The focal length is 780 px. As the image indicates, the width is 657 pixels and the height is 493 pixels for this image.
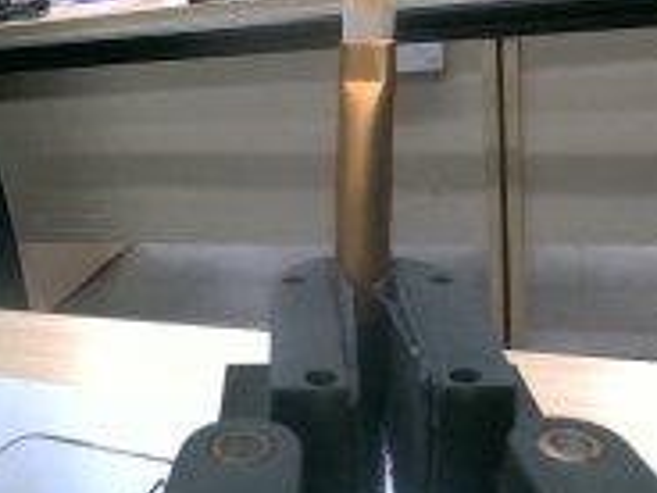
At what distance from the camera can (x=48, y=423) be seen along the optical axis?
377 mm

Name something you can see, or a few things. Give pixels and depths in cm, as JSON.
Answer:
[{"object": "thin brown pencil", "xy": [362, 173], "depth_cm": 10.2}]

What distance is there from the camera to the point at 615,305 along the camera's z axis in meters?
1.660

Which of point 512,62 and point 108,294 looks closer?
point 512,62

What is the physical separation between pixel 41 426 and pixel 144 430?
56mm

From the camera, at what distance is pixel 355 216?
10.5cm

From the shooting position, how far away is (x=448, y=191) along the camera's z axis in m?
1.476

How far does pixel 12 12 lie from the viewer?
1829 millimetres

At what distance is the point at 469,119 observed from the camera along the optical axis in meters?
1.406

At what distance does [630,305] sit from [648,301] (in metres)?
0.043

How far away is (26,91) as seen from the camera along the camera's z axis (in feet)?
5.521

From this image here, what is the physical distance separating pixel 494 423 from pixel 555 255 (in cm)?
187.5

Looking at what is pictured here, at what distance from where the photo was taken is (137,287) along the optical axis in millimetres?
2032

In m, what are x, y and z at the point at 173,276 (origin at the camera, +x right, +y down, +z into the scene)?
(-0.416, 0.082, 2.057)

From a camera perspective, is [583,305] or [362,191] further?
[583,305]

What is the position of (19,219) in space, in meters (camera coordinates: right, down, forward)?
(-0.747, -0.064, 1.847)

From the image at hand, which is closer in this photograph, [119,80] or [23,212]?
[119,80]

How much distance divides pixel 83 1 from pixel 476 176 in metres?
1.137
